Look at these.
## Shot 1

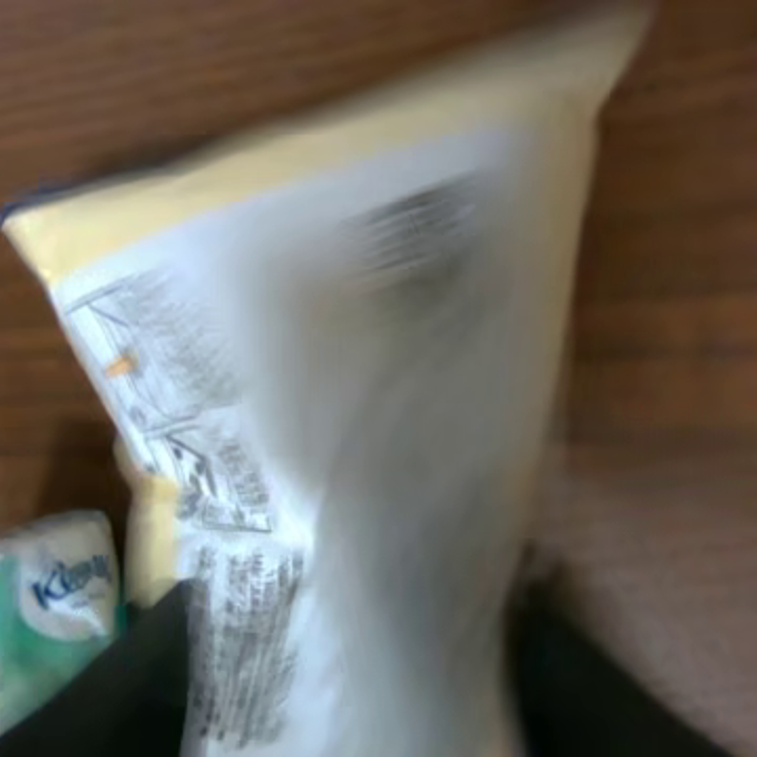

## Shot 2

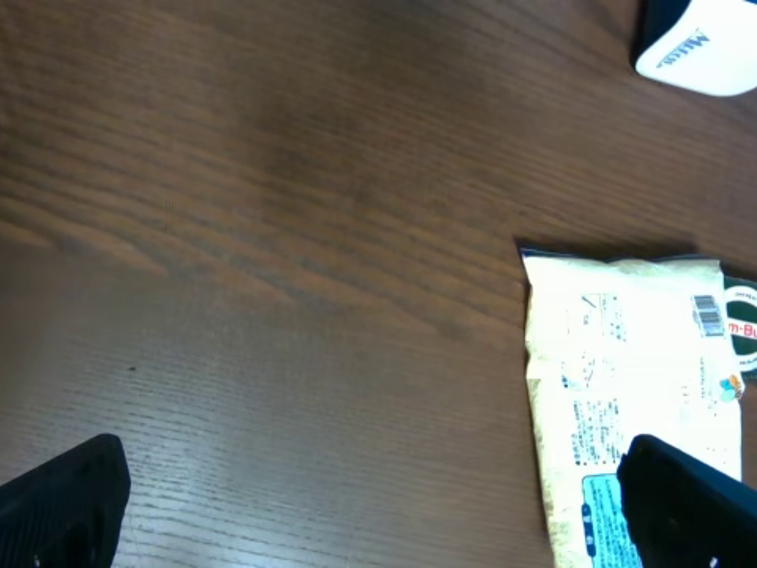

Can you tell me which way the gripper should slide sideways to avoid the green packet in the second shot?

left

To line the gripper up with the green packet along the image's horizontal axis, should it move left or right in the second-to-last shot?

left

